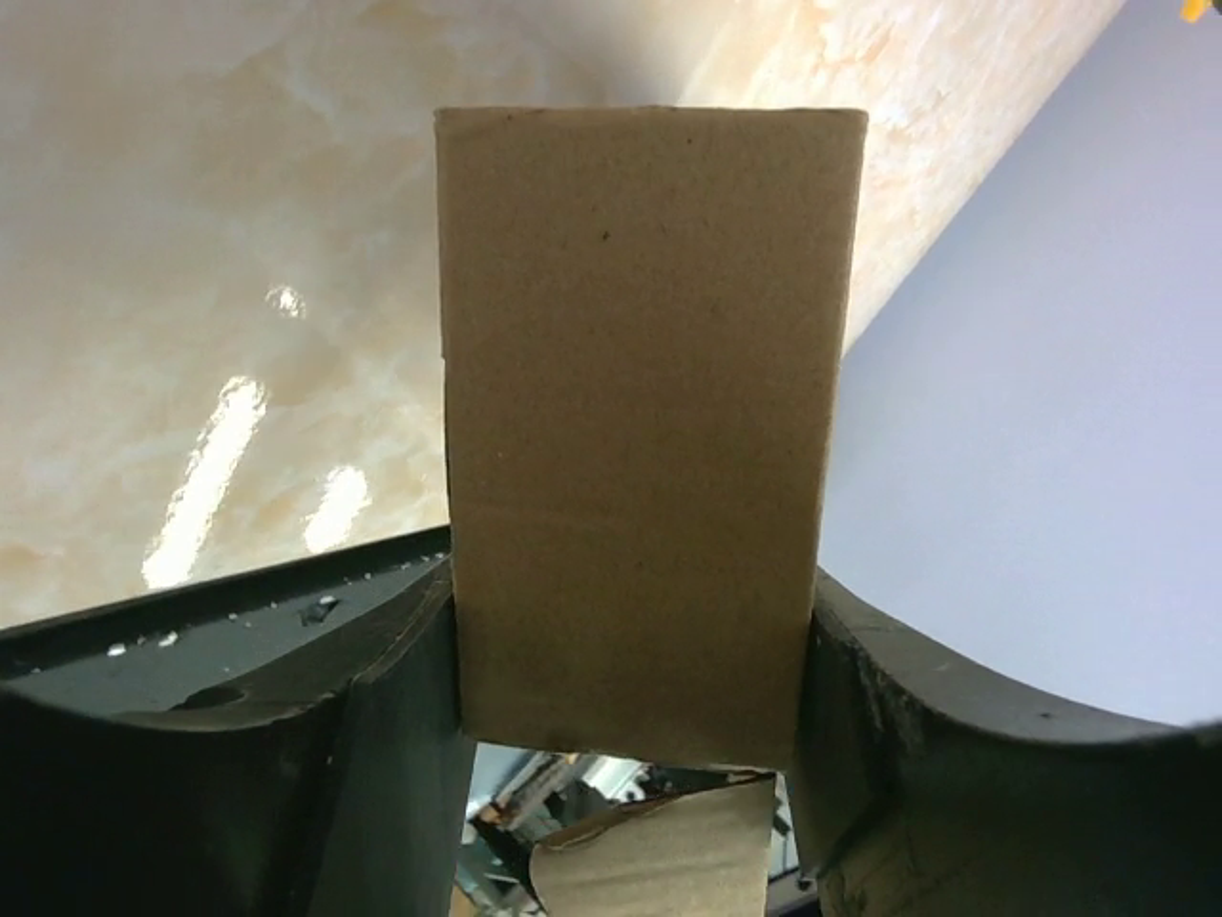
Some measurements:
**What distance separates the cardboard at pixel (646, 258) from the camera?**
9.1 cm

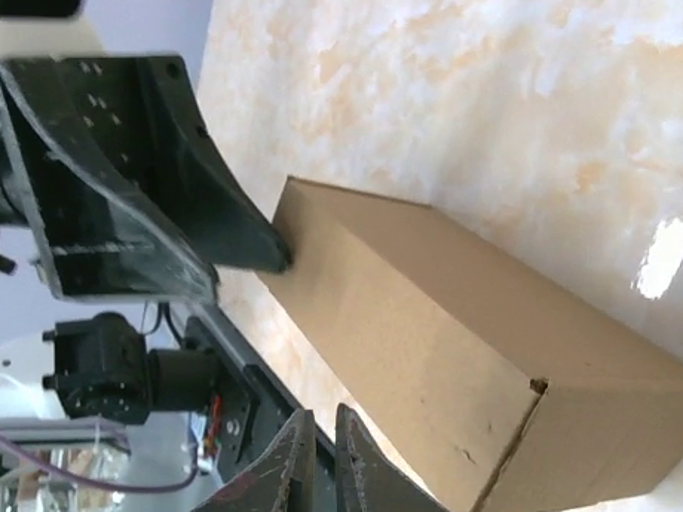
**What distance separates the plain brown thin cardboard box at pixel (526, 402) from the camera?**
15.2 cm

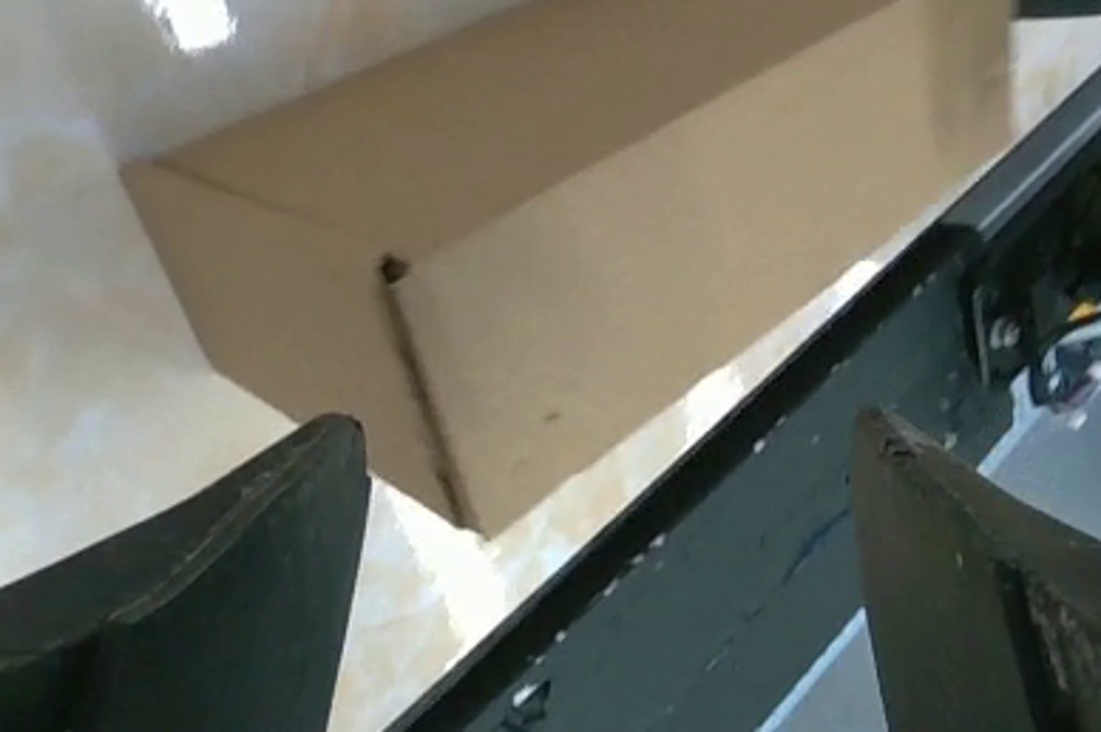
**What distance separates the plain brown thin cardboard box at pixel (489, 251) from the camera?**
17.5 cm

